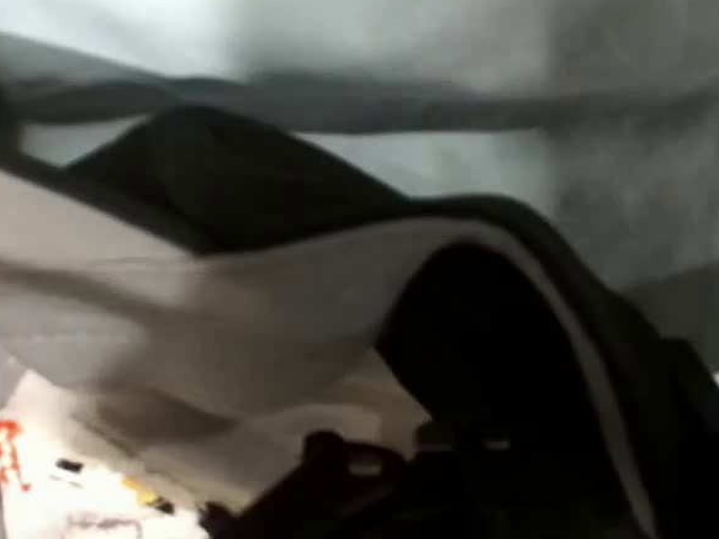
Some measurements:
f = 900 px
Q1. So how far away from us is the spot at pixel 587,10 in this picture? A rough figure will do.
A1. 0.15 m.

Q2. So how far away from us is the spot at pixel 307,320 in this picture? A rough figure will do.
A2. 0.13 m.

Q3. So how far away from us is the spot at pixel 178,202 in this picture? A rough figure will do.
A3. 0.13 m.

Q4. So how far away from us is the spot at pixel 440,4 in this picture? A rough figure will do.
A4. 0.15 m.

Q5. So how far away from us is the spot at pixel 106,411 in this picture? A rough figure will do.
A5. 0.17 m.

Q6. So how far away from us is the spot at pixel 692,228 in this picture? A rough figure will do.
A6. 0.16 m.

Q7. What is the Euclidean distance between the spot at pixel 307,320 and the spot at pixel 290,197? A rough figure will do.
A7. 0.02 m.

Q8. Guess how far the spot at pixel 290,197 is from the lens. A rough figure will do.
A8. 0.13 m.

